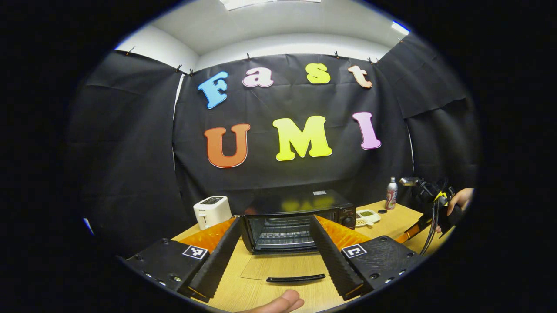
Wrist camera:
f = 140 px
[INFO] viewer distance to the white toaster at pixel (212,211): 0.459 m
[INFO] point (300,126) depth from viewpoint: 0.823 m
[INFO] point (389,208) distance from viewpoint: 0.445 m
